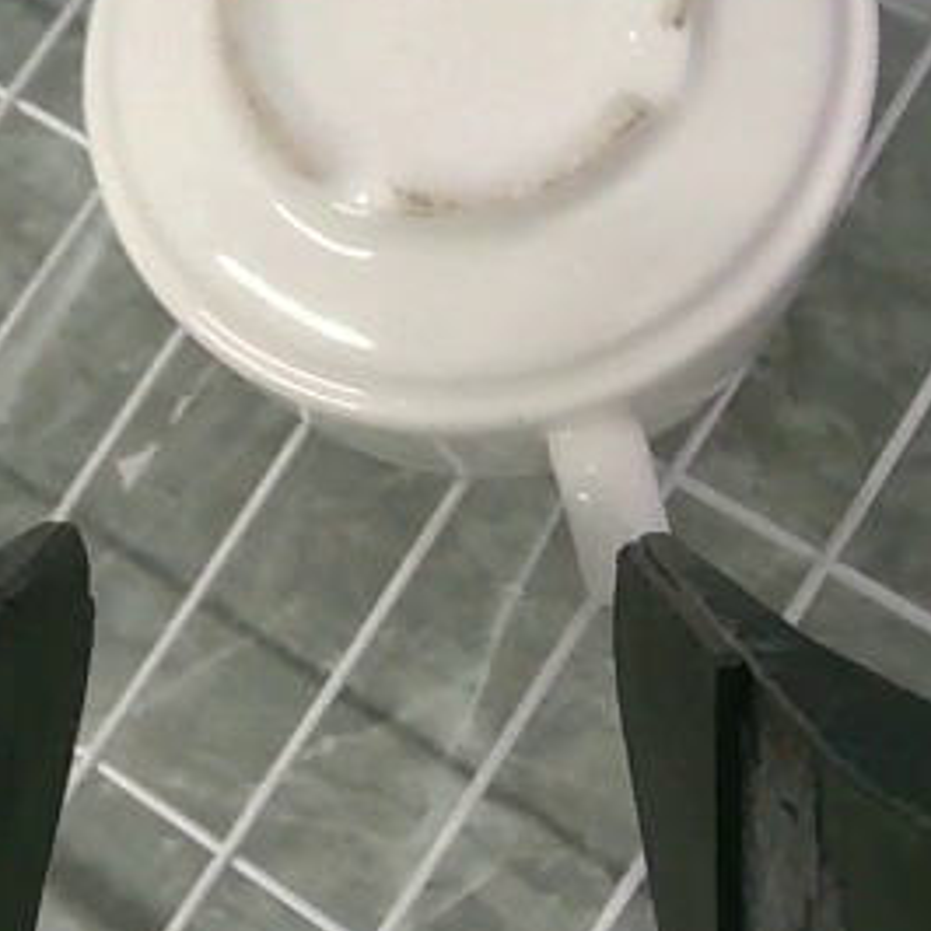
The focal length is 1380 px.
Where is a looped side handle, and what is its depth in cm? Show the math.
Location: (600, 456)
Opposite edges: (570, 517), (661, 492)
Size in pixels = √((661 - 570)² + (517 - 492)²) = 94 px
True size ≈ 1.2 cm
Depth = focal length · true size / size in pixels = 1380 · 1.2 / 94 = 17.6 cm
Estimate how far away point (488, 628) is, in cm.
25.5
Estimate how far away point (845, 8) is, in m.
0.17
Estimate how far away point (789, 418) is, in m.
0.25
